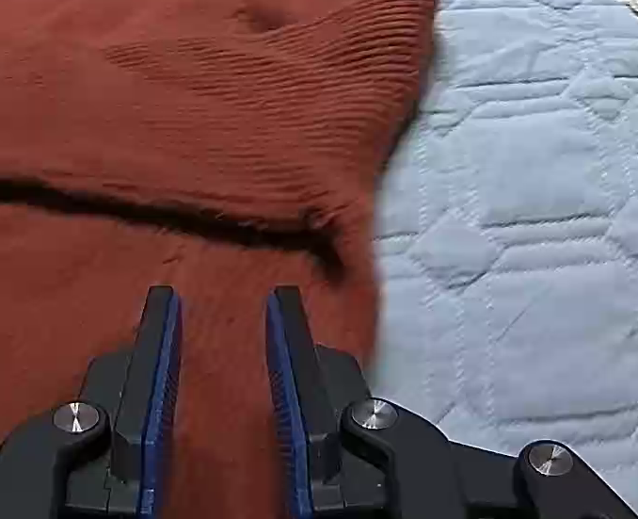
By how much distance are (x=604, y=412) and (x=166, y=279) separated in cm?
13.4

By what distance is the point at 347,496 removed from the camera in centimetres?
7.5

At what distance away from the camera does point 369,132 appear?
18.3 cm

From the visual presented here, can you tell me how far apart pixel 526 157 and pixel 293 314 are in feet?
0.380

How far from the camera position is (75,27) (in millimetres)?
257

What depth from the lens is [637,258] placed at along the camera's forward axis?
164 millimetres

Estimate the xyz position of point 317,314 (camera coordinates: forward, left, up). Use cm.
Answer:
(16.0, 0.0, -1.5)

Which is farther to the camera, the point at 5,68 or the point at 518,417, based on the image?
the point at 5,68

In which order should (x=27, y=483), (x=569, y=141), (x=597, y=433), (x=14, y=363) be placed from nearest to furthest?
1. (x=27, y=483)
2. (x=597, y=433)
3. (x=14, y=363)
4. (x=569, y=141)

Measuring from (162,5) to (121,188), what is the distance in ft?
0.379

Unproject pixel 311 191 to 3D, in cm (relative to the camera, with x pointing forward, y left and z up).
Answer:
(17.5, 0.2, 2.0)

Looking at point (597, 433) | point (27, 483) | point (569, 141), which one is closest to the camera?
point (27, 483)

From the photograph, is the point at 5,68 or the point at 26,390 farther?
the point at 5,68

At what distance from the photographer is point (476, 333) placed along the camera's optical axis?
0.161m

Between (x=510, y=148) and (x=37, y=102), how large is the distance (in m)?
0.189

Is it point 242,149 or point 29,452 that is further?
point 242,149

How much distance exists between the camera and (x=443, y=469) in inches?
2.94

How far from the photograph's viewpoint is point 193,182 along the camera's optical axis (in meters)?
0.187

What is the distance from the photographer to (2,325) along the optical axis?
0.169m

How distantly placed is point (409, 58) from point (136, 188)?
0.106 metres

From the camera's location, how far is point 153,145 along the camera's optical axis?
0.200 meters

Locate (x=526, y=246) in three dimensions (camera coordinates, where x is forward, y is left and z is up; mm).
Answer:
(173, -65, 2)

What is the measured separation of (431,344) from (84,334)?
102 mm
